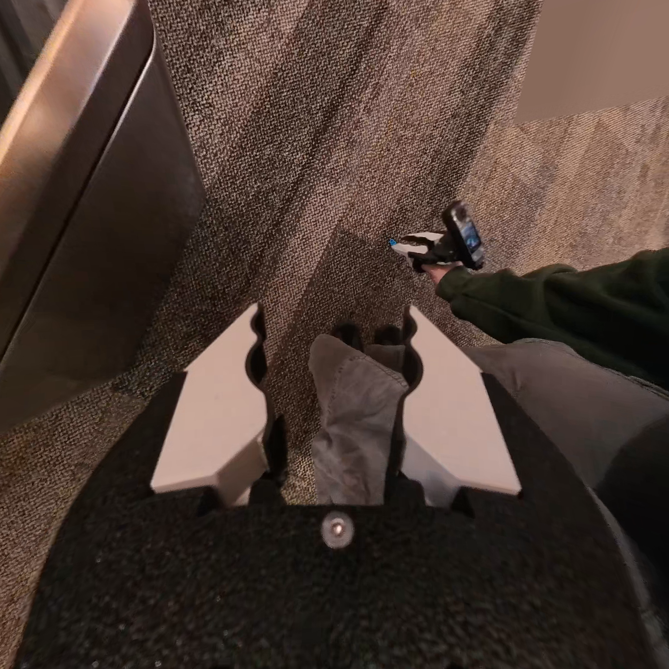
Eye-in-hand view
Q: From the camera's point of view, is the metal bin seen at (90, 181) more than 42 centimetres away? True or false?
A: False.
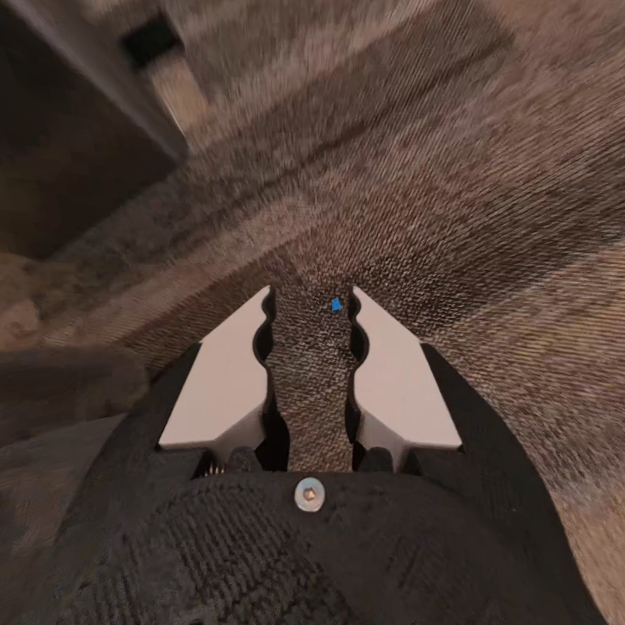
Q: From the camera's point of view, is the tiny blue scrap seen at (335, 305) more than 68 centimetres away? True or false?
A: False.
